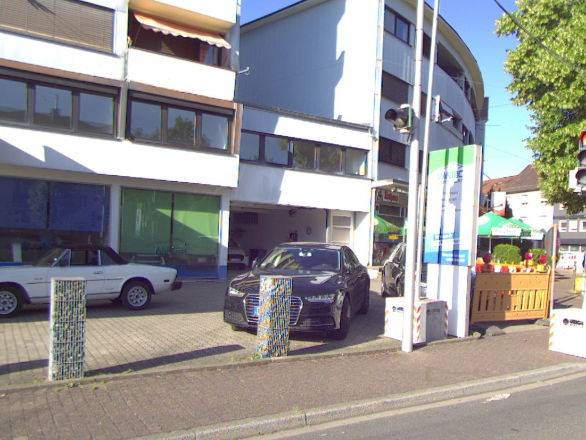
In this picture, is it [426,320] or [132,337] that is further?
[426,320]

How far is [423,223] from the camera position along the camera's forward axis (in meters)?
9.14

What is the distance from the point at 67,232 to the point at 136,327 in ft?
28.7

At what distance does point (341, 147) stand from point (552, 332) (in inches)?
561

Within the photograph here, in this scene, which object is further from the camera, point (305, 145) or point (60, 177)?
point (305, 145)

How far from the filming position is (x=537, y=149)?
17034 millimetres

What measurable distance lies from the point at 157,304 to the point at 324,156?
13.9 metres

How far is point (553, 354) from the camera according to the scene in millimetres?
7274

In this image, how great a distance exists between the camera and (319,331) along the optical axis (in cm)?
828

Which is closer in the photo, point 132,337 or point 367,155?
point 132,337

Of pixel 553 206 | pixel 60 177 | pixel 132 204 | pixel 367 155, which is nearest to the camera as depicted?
pixel 60 177

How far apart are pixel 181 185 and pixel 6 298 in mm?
8734

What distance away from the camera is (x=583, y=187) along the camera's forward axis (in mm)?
7867

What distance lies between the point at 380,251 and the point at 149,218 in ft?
32.8

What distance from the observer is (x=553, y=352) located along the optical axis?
735 centimetres

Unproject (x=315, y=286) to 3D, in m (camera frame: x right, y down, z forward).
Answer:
(0.33, 0.94, 7.63)

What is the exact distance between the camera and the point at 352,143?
21102 millimetres

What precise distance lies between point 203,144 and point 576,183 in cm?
1205

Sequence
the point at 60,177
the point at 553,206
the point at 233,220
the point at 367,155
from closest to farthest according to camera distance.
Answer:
the point at 60,177 → the point at 367,155 → the point at 233,220 → the point at 553,206

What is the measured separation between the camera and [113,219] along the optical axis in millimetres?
16564

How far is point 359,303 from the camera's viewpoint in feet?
35.0

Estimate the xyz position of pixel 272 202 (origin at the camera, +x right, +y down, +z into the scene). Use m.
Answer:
(-0.85, -0.71, 22.50)

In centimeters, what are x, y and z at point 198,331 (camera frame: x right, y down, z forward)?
(-145, 164, 803)
